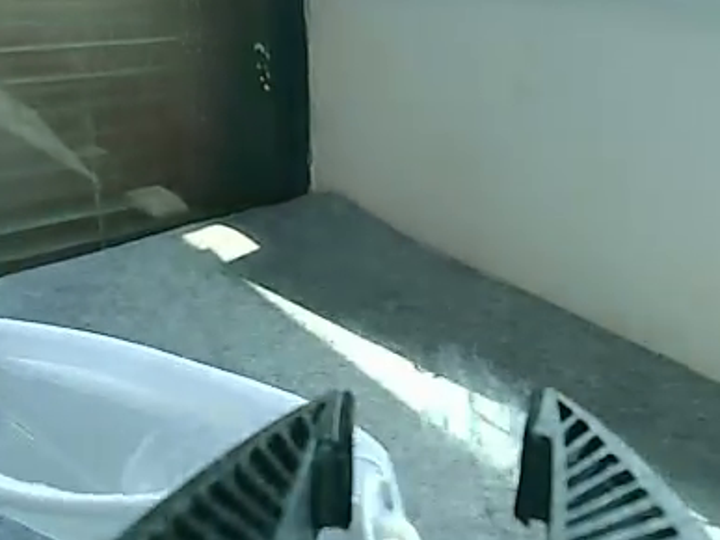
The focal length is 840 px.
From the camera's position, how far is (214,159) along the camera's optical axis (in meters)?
0.76

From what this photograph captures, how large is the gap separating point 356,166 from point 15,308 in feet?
0.98

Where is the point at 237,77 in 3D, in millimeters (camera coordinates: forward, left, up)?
(738, 107, 168)

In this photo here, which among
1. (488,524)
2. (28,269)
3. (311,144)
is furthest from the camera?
(311,144)

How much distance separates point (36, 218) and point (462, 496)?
1.442 feet

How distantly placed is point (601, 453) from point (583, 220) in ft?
1.51

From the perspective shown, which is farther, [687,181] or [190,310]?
[190,310]

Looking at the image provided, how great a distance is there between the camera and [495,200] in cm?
61.3

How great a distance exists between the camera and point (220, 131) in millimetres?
751

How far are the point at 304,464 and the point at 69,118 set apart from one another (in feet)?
2.05

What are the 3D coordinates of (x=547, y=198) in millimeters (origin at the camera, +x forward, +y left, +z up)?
(572, -130, 50)

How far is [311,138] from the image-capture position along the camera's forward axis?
0.78 m

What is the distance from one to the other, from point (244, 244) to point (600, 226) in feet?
0.94

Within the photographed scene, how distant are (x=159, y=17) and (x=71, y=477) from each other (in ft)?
1.83

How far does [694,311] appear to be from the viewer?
50.4cm

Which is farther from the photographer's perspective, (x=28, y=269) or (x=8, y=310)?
(x=28, y=269)

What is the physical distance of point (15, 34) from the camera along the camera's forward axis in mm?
634

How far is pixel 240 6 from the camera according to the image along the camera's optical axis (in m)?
0.72

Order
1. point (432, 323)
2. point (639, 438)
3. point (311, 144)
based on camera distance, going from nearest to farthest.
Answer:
point (639, 438), point (432, 323), point (311, 144)

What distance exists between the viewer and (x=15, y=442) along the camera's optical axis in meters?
0.20

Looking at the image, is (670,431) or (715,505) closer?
(715,505)

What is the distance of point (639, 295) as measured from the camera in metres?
0.53

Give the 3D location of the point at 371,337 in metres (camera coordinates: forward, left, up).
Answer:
(0.553, -0.007, -0.045)
